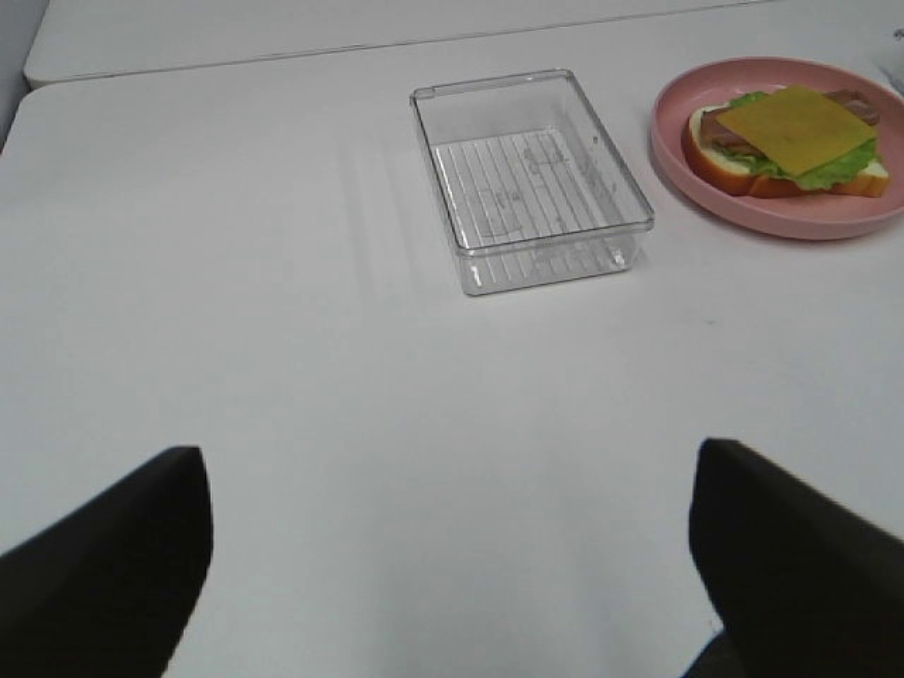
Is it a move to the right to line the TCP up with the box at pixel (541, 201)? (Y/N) Y.
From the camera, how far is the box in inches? 21.2
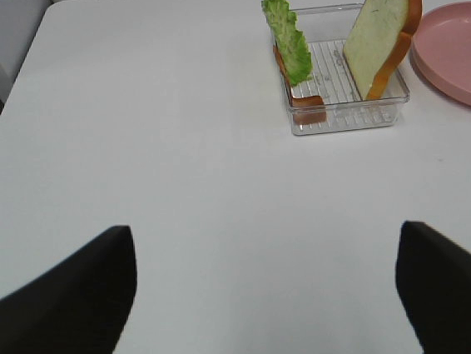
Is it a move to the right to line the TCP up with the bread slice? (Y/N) Y.
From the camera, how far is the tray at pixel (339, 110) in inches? 17.5
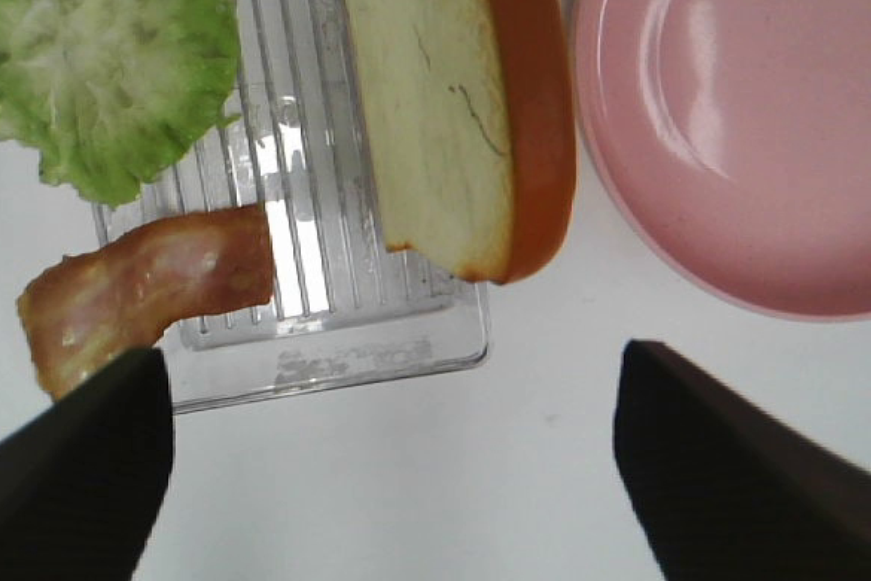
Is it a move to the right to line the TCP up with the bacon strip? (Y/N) N.
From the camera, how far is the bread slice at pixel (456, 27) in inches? 7.4
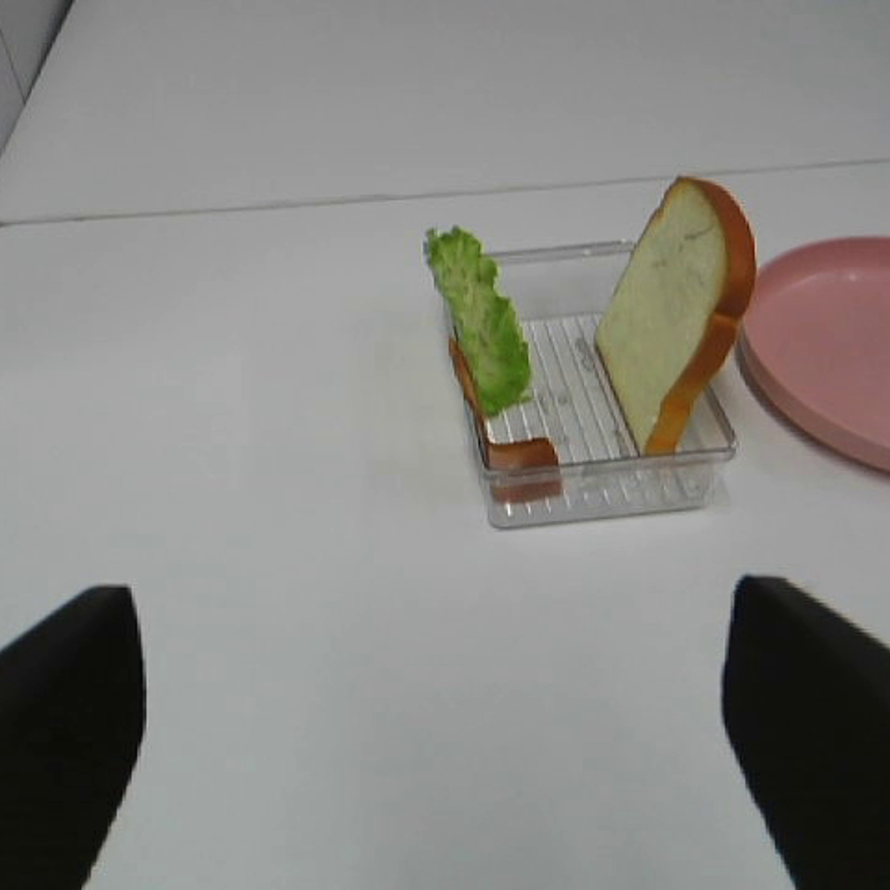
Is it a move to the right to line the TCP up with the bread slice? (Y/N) Y.
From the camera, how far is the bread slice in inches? 19.3
